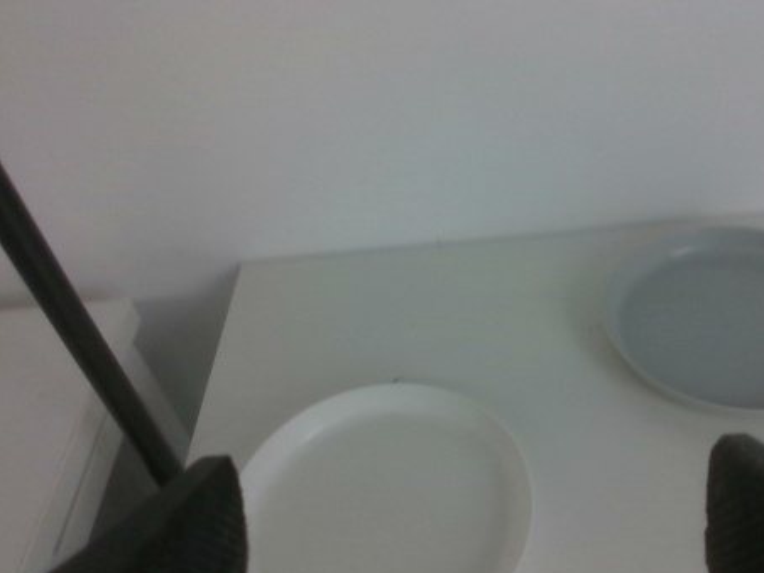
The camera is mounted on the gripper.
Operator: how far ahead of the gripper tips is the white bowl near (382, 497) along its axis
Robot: Roughly 305 mm.
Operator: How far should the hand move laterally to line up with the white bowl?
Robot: Around 52 mm to the left.
